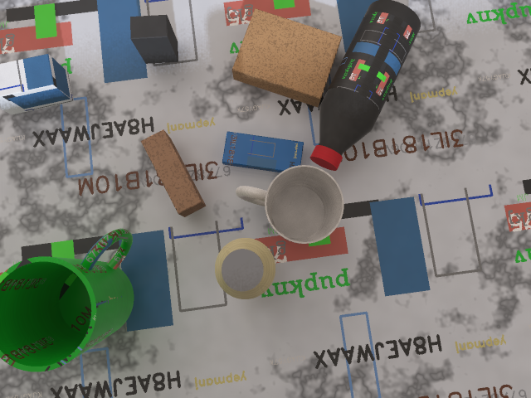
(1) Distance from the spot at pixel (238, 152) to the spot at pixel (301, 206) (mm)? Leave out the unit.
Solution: 87
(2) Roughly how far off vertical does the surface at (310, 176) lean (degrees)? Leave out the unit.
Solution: 4
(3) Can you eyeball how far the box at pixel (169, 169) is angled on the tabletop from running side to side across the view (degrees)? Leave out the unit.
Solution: 62
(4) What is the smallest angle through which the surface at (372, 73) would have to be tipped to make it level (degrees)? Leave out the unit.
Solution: 8
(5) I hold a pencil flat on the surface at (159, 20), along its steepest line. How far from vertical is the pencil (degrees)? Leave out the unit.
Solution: 89
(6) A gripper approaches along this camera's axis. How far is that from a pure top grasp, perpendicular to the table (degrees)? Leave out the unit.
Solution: 7
